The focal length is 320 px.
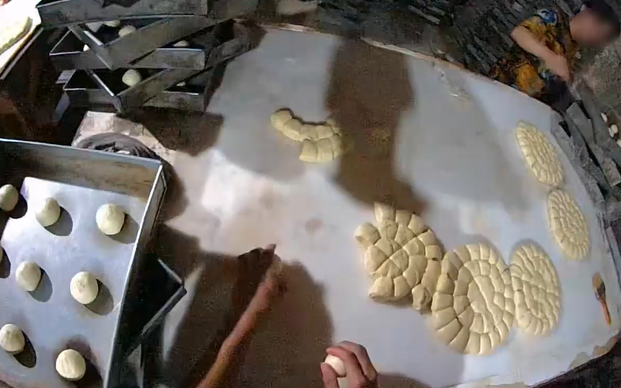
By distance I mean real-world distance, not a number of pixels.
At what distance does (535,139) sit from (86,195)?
58.45 inches

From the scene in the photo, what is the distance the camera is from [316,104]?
0.850m

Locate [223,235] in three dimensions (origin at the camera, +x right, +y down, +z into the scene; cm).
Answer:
(-17.2, 8.2, 61.8)

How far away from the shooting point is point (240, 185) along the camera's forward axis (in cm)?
68.2

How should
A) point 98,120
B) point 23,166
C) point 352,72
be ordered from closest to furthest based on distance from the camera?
point 23,166, point 98,120, point 352,72

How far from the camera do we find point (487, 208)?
0.855 meters

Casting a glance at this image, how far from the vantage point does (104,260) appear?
16.27 inches

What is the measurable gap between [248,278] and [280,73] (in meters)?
0.604

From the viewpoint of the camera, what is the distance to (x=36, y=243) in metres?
0.384

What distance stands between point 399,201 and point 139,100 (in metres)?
0.685

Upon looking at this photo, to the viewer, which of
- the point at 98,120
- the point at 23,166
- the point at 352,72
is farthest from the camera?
the point at 352,72

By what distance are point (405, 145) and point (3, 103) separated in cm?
152.0

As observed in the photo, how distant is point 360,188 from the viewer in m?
0.737

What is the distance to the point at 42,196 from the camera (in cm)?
42.8

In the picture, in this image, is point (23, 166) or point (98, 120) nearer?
point (23, 166)

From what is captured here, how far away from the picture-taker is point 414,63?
110.7cm

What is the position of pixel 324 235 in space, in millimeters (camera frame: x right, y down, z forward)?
(30, 86, 671)

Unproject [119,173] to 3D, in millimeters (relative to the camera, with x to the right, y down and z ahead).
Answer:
(-311, -39, 461)

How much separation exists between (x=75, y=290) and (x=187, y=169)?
38.3 cm

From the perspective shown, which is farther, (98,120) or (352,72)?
(352,72)

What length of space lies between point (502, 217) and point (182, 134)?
36.16 inches

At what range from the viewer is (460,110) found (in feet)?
3.408
